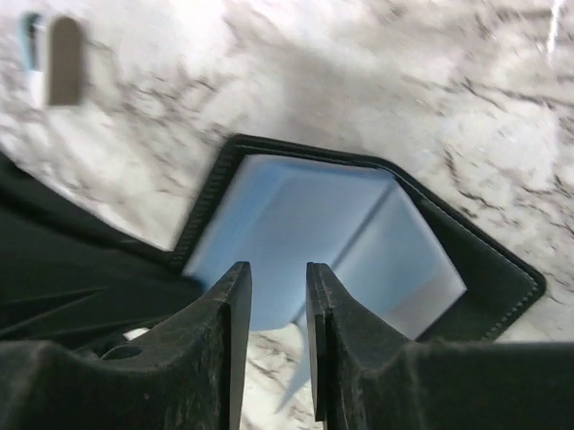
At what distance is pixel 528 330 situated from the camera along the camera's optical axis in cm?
16.4

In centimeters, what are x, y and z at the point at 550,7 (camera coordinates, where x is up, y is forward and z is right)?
(6.9, 13.8, 8.8)

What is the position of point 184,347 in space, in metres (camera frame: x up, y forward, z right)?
(-0.023, 0.075, -0.018)

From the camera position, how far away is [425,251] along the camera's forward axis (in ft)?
0.570

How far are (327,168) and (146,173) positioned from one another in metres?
0.174

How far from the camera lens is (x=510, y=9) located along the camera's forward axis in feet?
0.475

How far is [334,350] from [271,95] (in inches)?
6.27

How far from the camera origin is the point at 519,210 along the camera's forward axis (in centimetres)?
15.7

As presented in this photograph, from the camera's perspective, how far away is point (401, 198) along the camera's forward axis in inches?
6.89

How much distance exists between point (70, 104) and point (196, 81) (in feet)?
0.395

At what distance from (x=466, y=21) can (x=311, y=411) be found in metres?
0.213

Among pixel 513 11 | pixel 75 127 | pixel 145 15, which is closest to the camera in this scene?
pixel 513 11

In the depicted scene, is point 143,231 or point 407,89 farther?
point 143,231

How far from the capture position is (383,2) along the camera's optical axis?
0.558 feet

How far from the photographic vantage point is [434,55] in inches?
6.42

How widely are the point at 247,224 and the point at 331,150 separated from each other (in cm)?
5.3

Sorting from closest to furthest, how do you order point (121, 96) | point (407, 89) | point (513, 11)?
point (513, 11) < point (407, 89) < point (121, 96)

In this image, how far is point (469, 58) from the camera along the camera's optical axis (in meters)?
0.156

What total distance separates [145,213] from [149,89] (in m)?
0.084

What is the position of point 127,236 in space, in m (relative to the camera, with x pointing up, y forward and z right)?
(-0.008, 0.163, -0.061)

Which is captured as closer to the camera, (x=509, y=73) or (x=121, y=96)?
(x=509, y=73)

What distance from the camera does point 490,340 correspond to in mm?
171

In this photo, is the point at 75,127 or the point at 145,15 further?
the point at 75,127
